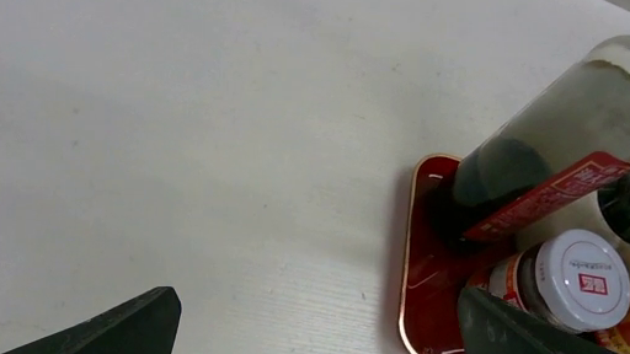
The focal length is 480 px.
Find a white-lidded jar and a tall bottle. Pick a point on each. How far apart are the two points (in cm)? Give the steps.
White-lidded jar: at (569, 280), depth: about 27.6 cm
Tall bottle: at (624, 106), depth: about 22.3 cm
Offset across the image: about 8.6 cm
Depth offset = 27.6 - 22.3 = 5.3 cm
Straight-line distance = sqrt(offset across the image^2 + depth offset^2) = sqrt(8.6^2 + 5.3^2) = 10.1 cm
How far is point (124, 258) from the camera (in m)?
0.30
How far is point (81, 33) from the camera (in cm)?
33.7
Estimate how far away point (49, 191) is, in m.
0.30
